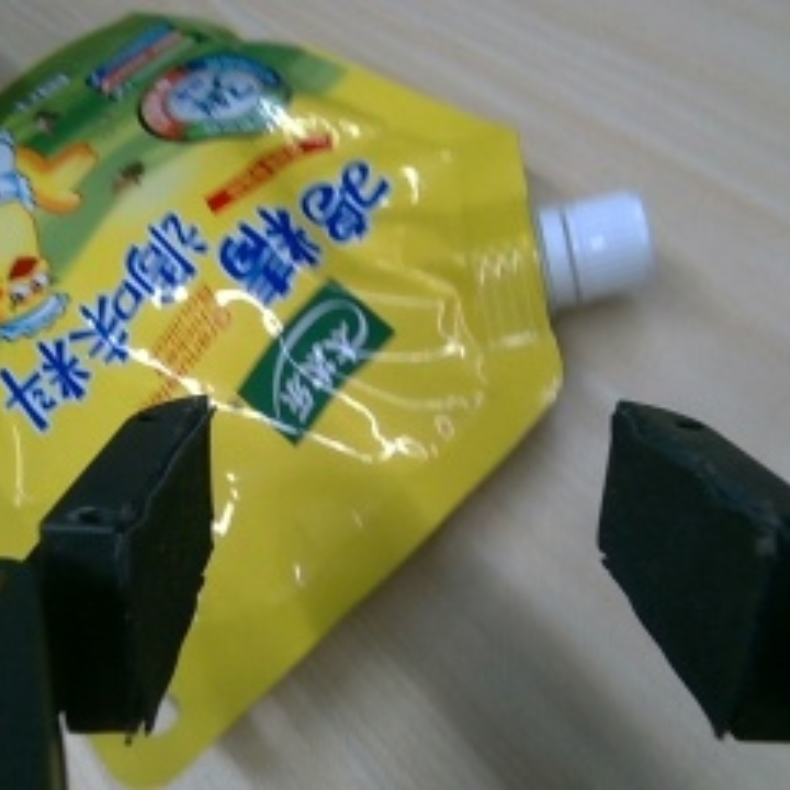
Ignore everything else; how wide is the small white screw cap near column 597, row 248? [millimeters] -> Maybe 23 mm.
